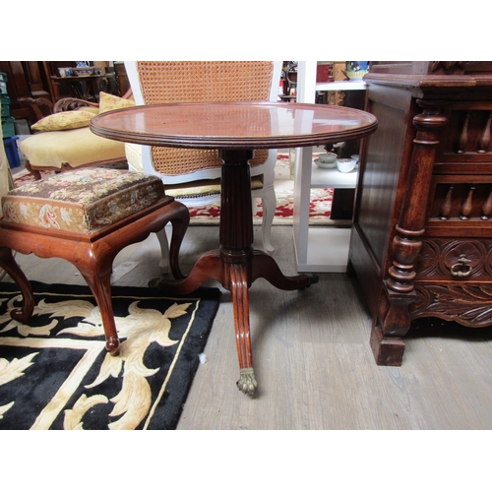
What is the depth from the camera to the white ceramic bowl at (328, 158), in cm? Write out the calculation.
Edges: (318, 158), (336, 157)
True size across the view ≈ 8.2 cm
Apparent size = √((336 − 318)² + (158 − 157)²) = 18 px
Focal length ≈ 360 px
Distance from the camera = focal length × true size ÷ apparent size = 360 × 8.2 ÷ 18 = 164.0 cm
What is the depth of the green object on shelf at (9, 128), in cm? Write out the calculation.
Edges: (8, 116), (9, 137)
True size across the view ≈ 19.8 cm
Apparent size = √((9 − 8)² + (137 − 116)²) = 21 px
Distance from the camera = focal length × true size ÷ apparent size = 360 × 19.8 ÷ 21 = 339.4 cm
